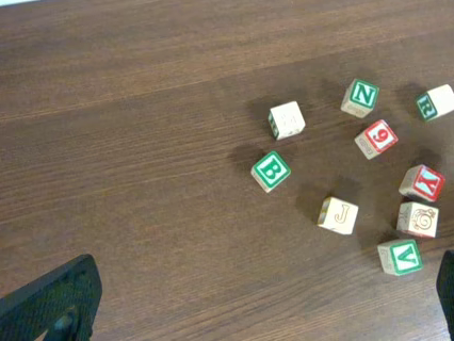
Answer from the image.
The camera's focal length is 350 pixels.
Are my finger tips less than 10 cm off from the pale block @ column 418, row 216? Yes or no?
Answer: no
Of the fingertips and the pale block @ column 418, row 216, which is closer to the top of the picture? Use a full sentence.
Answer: The pale block @ column 418, row 216 is closer to the top edge than the fingertips.
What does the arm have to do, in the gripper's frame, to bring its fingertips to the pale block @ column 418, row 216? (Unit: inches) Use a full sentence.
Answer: Using the gripper's own axes, the move from the fingertips to the pale block @ column 418, row 216 is 6.1 in right, 6.0 in down and 8.9 in forward.
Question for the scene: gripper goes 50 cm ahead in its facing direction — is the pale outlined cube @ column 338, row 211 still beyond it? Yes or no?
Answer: no
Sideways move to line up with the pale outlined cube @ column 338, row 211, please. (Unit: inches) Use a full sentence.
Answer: To line the gripper up with the pale outlined cube @ column 338, row 211, it needs to move 2.7 in right.
